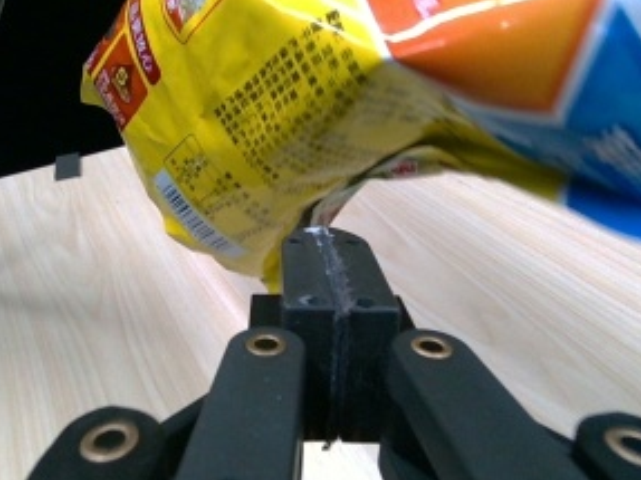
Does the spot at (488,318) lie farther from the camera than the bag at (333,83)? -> Yes.
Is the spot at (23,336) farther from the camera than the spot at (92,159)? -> No.
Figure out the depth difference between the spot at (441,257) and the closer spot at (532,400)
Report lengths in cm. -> 8.2 cm.
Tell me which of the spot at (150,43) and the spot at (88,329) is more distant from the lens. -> The spot at (88,329).
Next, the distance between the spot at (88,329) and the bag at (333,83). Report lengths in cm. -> 21.8 cm.
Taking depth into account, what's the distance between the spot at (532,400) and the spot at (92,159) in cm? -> 38.4 cm.
